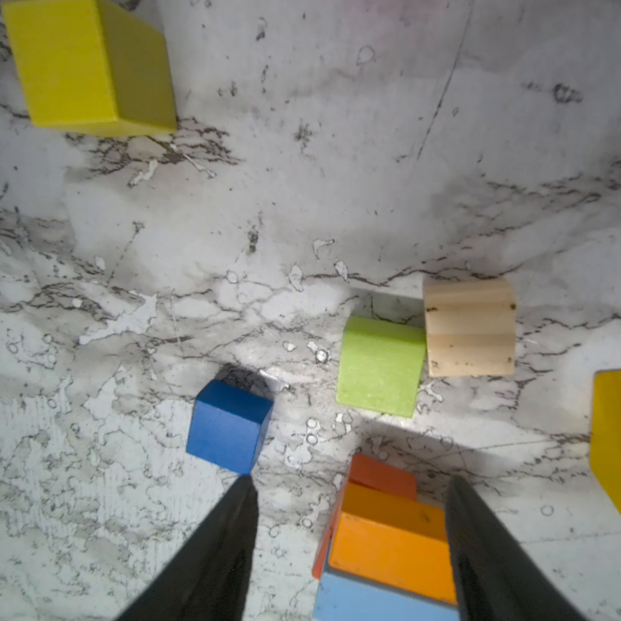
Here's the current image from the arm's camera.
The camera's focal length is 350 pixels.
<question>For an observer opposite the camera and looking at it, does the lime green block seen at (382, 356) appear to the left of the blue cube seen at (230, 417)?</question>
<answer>yes</answer>
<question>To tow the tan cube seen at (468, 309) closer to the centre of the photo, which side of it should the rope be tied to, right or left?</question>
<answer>left</answer>
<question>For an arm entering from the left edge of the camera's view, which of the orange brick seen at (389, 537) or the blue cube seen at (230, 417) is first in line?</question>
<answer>the blue cube</answer>
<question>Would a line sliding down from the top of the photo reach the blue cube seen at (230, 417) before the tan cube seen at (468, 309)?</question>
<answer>no</answer>
